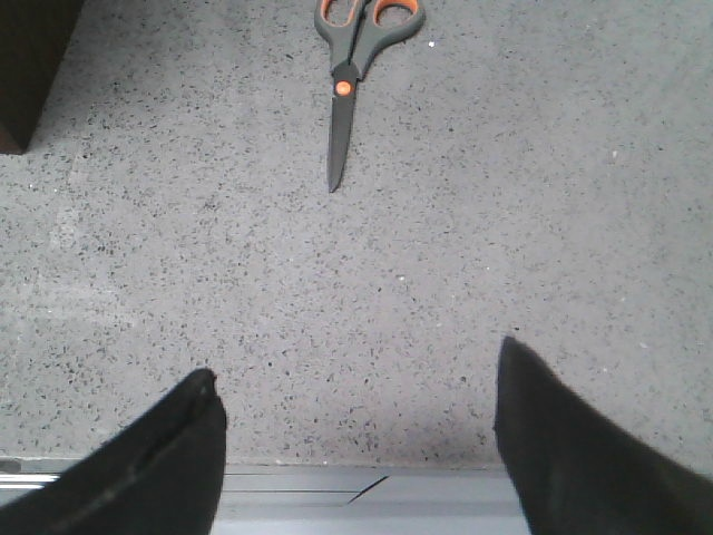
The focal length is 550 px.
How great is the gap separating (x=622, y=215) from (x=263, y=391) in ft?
0.82

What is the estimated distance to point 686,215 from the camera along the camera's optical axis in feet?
1.18

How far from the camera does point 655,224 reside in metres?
0.35

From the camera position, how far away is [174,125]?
0.35 m

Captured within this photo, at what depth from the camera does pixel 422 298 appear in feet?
1.02

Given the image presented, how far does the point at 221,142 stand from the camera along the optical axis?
348 millimetres

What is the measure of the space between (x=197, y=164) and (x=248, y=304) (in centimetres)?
9.9

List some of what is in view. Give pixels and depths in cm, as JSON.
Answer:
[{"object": "scissors", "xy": [351, 79], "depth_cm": 37.5}]

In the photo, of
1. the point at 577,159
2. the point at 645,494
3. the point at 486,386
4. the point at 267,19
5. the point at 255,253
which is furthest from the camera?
the point at 267,19

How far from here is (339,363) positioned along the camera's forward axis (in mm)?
290

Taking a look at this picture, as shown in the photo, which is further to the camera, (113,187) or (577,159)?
(577,159)

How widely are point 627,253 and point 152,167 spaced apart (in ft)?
0.97

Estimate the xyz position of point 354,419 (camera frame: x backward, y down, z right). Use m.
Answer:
(-0.278, 0.083, 0.001)

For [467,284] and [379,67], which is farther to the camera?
[379,67]

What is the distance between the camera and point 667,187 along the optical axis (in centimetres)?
36.8

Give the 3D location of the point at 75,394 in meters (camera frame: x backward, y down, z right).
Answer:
(-0.270, 0.068, -0.136)

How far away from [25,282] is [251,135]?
0.504 ft

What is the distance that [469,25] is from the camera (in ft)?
1.39
